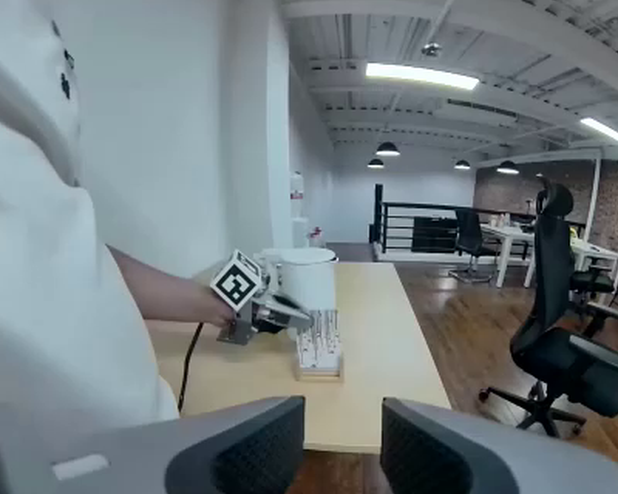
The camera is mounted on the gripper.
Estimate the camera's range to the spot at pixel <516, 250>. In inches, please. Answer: Approximately 123.7 in.
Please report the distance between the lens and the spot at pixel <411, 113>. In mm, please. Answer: It's 4300 mm away.
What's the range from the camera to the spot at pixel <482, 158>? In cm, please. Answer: Roughly 458.8 cm from the viewpoint.
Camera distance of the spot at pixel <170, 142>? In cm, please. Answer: The camera is 95.3 cm from the spot at pixel <170, 142>.
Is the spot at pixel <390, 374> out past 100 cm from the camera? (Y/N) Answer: N
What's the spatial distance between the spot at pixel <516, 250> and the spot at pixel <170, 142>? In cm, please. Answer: That's roughly 472.7 cm.
